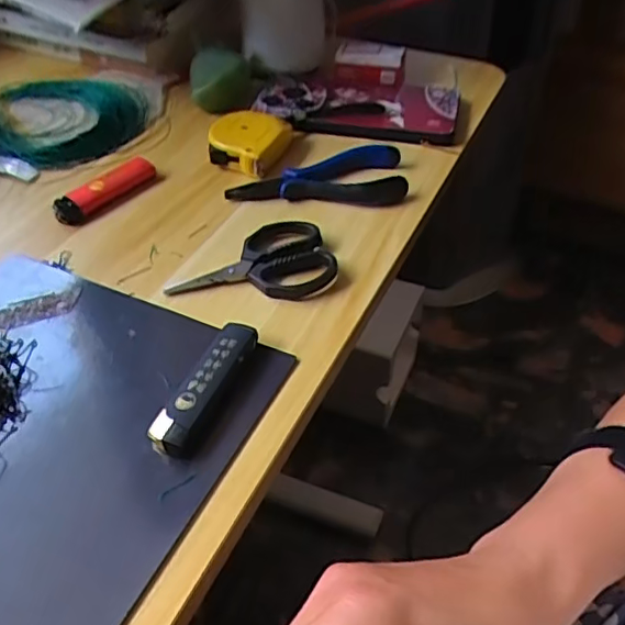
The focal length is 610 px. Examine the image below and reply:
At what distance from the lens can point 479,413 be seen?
1.313m

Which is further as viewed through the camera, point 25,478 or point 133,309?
point 133,309

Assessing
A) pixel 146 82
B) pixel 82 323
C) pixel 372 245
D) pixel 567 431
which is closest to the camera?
pixel 82 323

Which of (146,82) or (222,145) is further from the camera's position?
(146,82)

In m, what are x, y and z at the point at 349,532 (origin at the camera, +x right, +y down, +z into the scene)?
(0.068, 0.398, 1.108)

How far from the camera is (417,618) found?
8.60 inches

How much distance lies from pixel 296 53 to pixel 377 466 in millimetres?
843

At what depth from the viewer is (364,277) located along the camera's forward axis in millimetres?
368

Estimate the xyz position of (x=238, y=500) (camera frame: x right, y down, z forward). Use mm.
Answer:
(-32, 82, 266)

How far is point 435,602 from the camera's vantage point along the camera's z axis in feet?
0.747

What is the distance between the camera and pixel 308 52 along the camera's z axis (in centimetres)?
56.1

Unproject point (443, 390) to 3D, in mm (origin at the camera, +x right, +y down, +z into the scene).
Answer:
(290, 173, 1355)

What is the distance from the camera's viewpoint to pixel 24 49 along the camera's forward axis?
603mm

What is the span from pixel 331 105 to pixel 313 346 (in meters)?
0.251

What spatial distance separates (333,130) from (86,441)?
0.312 metres

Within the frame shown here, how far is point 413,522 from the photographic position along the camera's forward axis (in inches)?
44.26

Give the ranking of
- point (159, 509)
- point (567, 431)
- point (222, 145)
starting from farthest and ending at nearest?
point (567, 431) → point (222, 145) → point (159, 509)

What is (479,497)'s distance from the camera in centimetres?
116.0

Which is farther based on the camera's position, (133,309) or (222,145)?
(222,145)

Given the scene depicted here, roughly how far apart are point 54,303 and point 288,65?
1.094 ft

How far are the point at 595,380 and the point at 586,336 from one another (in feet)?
0.414

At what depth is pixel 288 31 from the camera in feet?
1.786

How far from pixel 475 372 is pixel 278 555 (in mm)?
602
